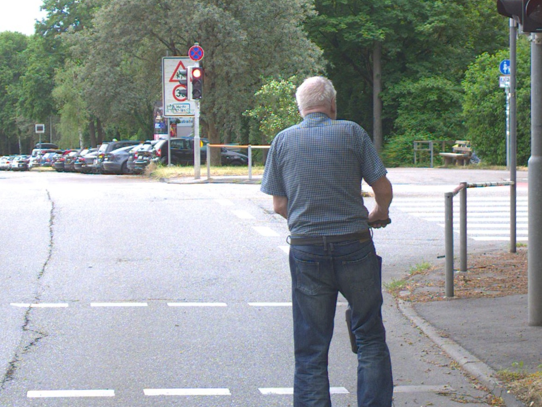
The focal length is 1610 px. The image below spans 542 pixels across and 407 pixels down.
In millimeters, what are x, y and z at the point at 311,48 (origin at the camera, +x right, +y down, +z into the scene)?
(1317, -4970, 51828)

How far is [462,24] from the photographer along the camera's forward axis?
60760 millimetres

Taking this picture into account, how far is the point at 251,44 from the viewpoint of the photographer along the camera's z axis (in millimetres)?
52153

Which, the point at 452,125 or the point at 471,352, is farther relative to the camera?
the point at 452,125

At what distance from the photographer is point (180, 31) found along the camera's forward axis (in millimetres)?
51939

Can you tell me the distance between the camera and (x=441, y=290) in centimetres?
1568

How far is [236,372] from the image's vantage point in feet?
34.6

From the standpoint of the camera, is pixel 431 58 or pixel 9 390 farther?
pixel 431 58

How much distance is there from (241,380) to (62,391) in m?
1.14

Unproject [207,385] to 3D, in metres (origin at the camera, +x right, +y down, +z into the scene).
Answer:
(-0.39, 1.12, 9.95)

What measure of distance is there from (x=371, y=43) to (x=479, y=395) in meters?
51.8

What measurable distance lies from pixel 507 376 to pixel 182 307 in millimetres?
4775

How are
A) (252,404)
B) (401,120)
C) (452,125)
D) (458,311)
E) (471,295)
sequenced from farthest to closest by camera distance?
(401,120), (452,125), (471,295), (458,311), (252,404)

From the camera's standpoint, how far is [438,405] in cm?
934

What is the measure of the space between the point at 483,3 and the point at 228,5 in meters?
14.9

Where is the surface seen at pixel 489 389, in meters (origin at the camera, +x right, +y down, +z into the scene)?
(1.34, 1.14, 9.91)

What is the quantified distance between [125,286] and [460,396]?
22.3 ft

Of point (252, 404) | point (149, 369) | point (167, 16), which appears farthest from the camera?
point (167, 16)

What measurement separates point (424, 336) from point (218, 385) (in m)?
2.89

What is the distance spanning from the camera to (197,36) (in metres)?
51.7

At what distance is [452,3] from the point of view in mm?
60750

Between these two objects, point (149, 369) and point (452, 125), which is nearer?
point (149, 369)

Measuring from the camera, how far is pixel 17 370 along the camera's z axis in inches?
420
